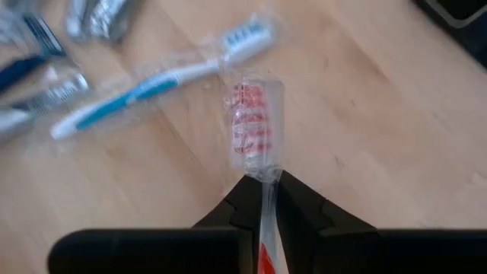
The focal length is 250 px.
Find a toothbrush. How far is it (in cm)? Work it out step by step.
Position in the image: (249, 39)
Edge pixels: (58, 139), (271, 27)
Apparent size = sqrt((271 - 58)**2 + (139 - 27)**2) = 241 px
Real size ~ 16.0 cm
Depth = focal length * real size / apparent size = 250 * 16.0 / 241 = 16.6 cm
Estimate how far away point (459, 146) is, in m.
0.145
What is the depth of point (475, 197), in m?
0.138
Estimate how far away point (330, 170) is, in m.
0.146
